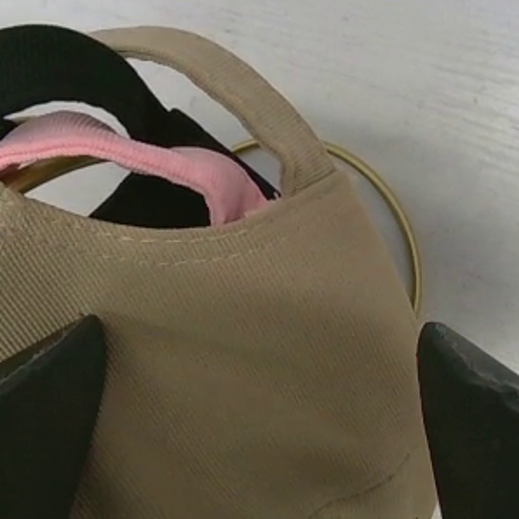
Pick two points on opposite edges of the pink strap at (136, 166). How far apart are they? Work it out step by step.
Physical size ≈ 5.9 cm
Edges: (5, 136), (263, 196)
Apparent size = √((263 - 5)² + (196 - 136)²) = 265 px
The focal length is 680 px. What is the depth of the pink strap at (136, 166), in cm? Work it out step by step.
Depth = focal length × physical size / apparent size = 680 × 5.9 / 265 = 15.1 cm
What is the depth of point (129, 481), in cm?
14.2
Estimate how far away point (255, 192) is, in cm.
16.4
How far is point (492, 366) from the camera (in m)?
0.117
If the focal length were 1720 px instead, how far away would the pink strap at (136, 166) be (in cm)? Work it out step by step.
Depth = focal length × physical size / apparent size = 1720 × 5.9 / 265 = 38.3 cm
